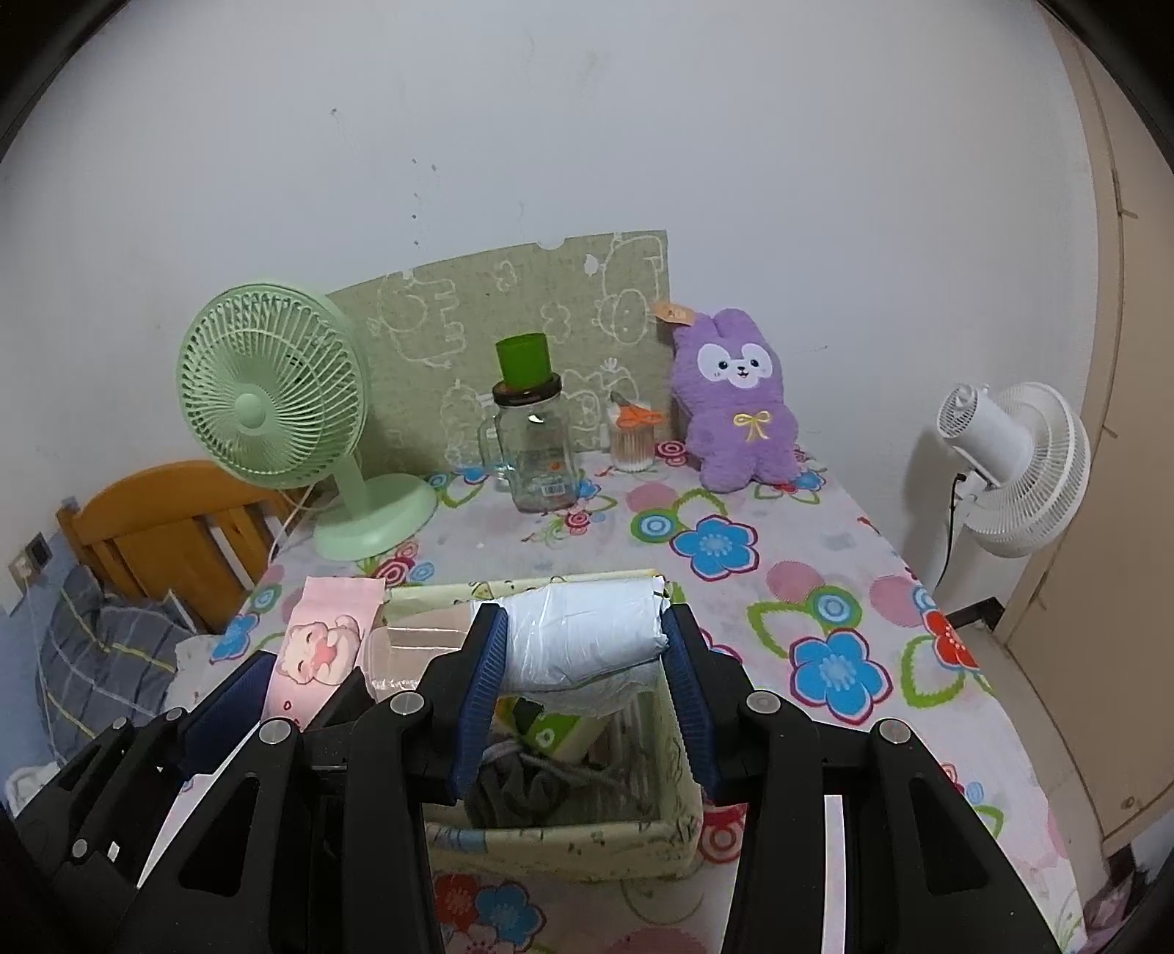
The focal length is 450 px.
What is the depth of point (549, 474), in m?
0.477
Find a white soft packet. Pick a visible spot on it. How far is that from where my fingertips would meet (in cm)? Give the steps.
Where the fingertips would meet: pixel (587, 627), depth ≈ 12.9 cm
White soft packet: pixel (572, 634), depth ≈ 11.5 cm
Forward = object depth − fingertip depth = 11.5 − 12.9 = -1.4 cm
Right of the fingertips ≈ -0.4 cm
Down from the fingertips ≈ -0.2 cm
Total distance = √(forward² + right² + down²) = √((-1.4)² + (-0.4)² + (-0.2)²) = 1.5 cm
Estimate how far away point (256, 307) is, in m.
0.290
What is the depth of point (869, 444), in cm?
64.3
